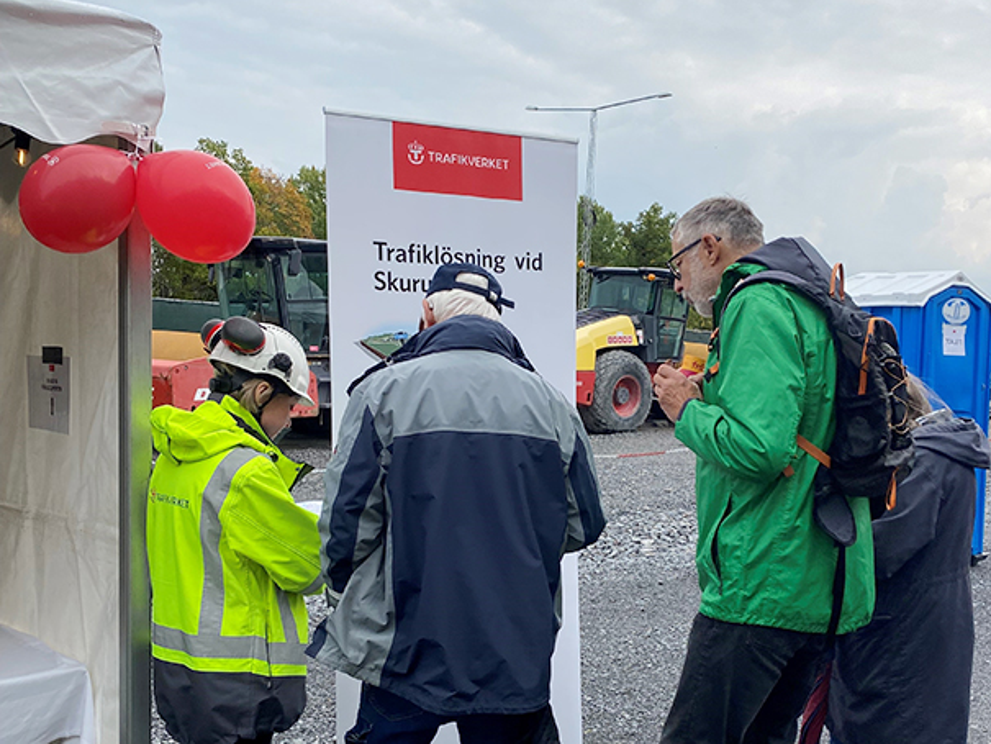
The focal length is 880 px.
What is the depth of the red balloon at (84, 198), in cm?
210.2
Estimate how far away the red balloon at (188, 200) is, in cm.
220.5
